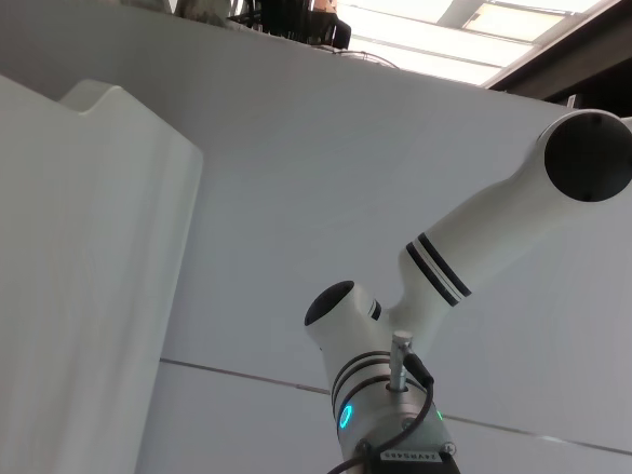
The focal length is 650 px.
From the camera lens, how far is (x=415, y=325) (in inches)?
21.09

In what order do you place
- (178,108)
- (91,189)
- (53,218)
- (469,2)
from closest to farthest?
(53,218) → (91,189) → (178,108) → (469,2)

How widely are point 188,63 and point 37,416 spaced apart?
480 millimetres

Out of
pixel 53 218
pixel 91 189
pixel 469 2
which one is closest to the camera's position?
pixel 53 218

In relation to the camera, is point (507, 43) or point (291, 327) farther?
point (507, 43)

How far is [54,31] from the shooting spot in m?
0.719

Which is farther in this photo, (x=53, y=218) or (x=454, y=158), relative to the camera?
(x=454, y=158)

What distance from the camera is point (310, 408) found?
777 mm

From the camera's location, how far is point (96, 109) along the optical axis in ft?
1.089

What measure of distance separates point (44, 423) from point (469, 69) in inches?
203.61

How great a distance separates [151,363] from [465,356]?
360mm

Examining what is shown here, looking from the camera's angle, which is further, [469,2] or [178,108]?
[469,2]

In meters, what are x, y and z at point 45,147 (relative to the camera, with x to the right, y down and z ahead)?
(-0.114, -0.038, 0.280)

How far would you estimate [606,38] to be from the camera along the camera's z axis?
456.2 cm

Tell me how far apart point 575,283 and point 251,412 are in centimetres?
41.4

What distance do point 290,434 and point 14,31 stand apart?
544mm

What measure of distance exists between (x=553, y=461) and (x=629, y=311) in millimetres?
202

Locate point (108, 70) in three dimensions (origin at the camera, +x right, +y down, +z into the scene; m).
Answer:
(-0.228, -0.183, 0.728)

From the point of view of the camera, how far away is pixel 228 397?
77.4 cm

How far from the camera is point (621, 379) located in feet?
2.595

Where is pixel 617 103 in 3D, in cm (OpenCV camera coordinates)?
(221.2, -98.4, 480.3)

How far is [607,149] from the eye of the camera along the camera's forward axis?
17.50 inches

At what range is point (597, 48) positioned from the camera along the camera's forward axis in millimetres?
4624
